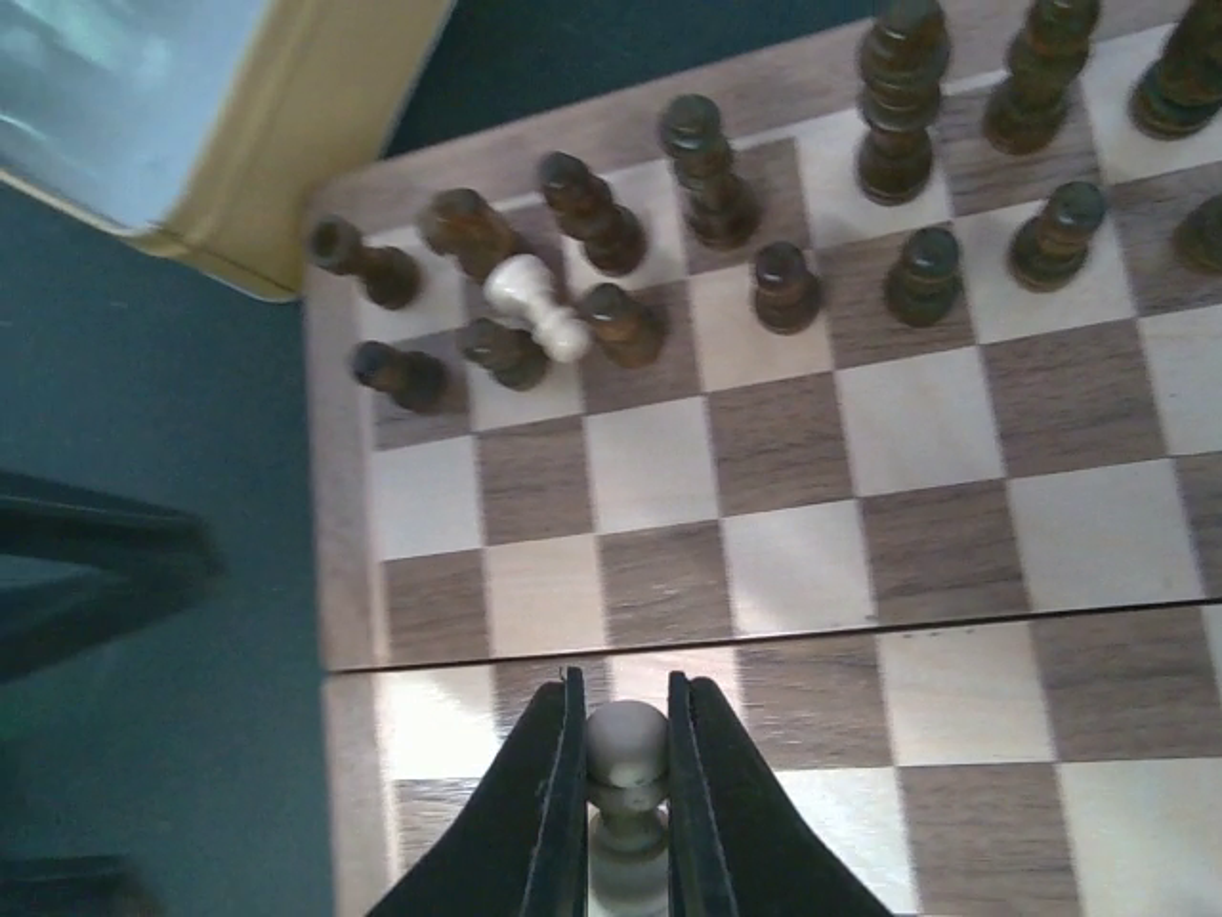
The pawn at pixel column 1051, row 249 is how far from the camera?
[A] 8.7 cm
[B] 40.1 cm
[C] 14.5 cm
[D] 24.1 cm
C
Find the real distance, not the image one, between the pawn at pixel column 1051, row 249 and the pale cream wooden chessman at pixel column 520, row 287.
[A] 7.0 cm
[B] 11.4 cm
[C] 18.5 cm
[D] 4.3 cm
B
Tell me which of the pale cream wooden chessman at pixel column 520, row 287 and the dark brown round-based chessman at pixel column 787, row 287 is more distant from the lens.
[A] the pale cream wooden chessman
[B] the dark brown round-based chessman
A
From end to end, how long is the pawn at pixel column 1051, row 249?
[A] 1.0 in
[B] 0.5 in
A
